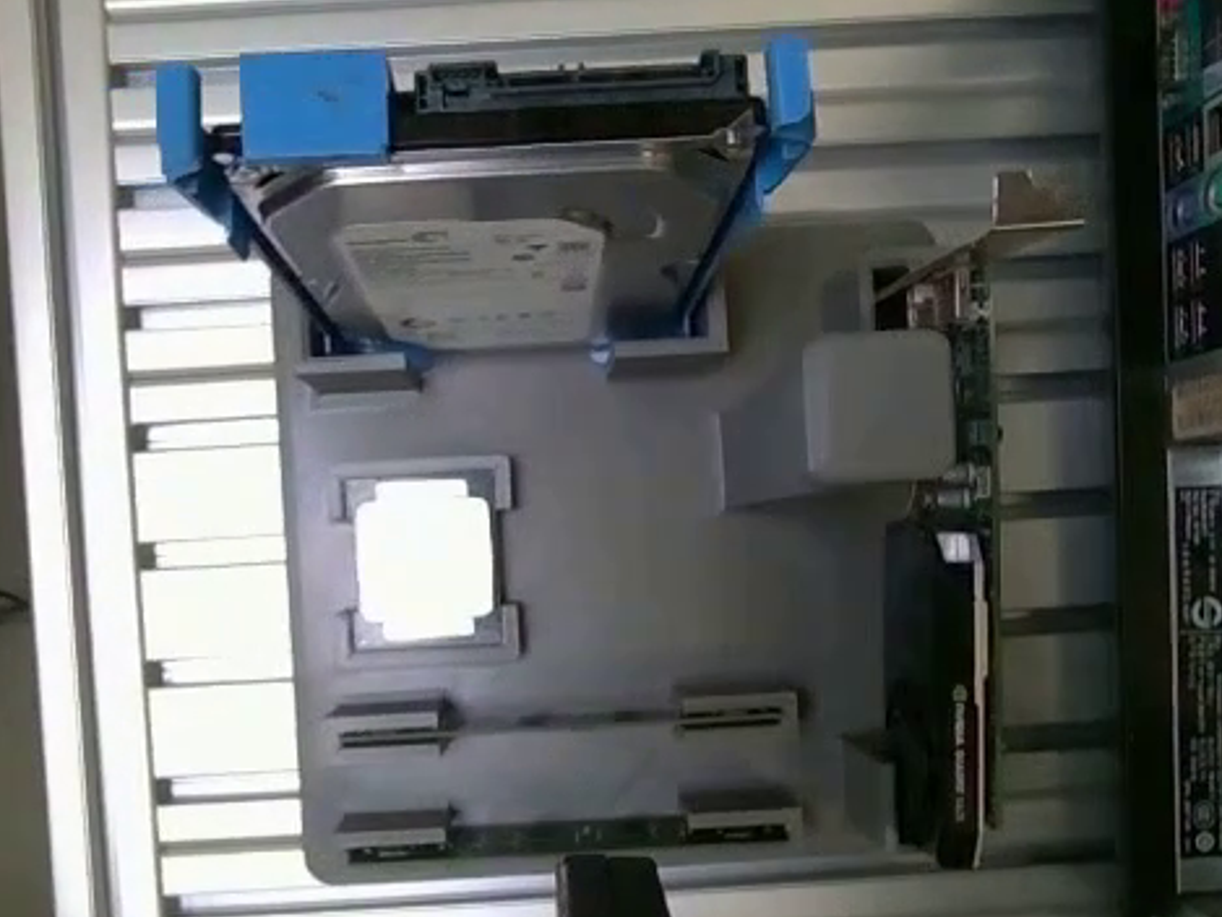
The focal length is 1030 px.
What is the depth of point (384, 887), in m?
0.35
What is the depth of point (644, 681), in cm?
33.5
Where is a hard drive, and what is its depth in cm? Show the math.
Location: (475, 209)
Edge pixels: (202, 207), (767, 192)
Span in the image = √((767 - 202)² + (207 - 192)²) = 565 px
Real span ≈ 11.1 cm
Distance from the camera = focal length × real span / span in the image = 1030 × 11.1 / 565 = 20.2 cm
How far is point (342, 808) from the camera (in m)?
0.34
